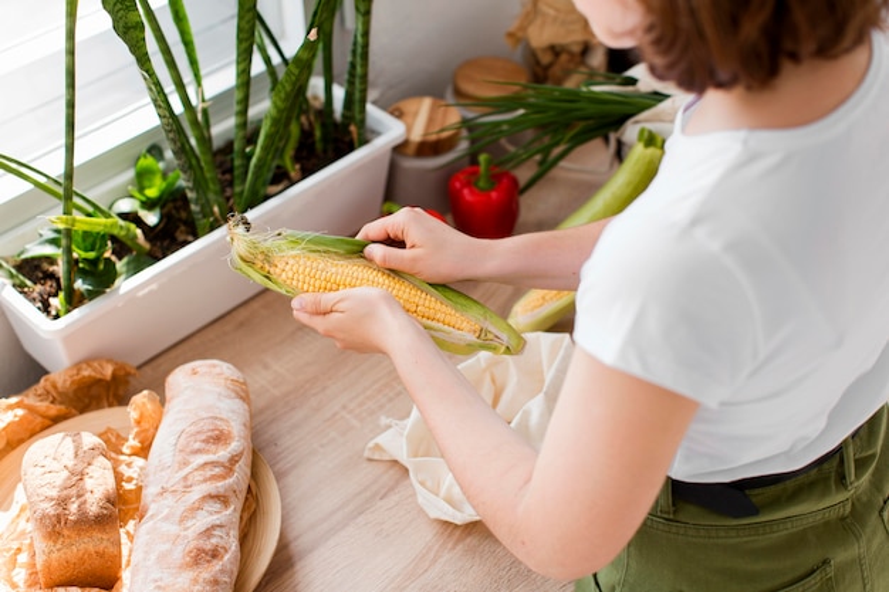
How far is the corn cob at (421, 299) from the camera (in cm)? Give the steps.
Opposite edges: (226, 233), (521, 337)
Actual size ≈ 33.6 cm
Size in the image = sqrt((521 - 226)^2 + (337 - 233)^2) = 313 px
Focal length ≈ 970 px
Depth = focal length * actual size / size in the image = 970 * 33.6 / 313 = 104.1 cm
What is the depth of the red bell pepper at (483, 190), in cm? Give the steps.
Opposite edges: (484, 153), (484, 238)
Actual size ≈ 12.2 cm
Size in the image = 238 - 153 = 85 px
Depth = focal length * actual size / size in the image = 970 * 12.2 / 85 = 139.2 cm
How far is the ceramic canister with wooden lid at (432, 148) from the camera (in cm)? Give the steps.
Opposite edges: (427, 96), (427, 209)
Actual size ≈ 16.7 cm
Size in the image = 209 - 96 = 113 px
Depth = focal length * actual size / size in the image = 970 * 16.7 / 113 = 143.4 cm
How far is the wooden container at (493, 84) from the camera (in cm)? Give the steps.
Opposite edges: (452, 82), (529, 82)
Actual size ≈ 12.2 cm
Size in the image = 529 - 452 = 77 px
Depth = focal length * actual size / size in the image = 970 * 12.2 / 77 = 153.7 cm
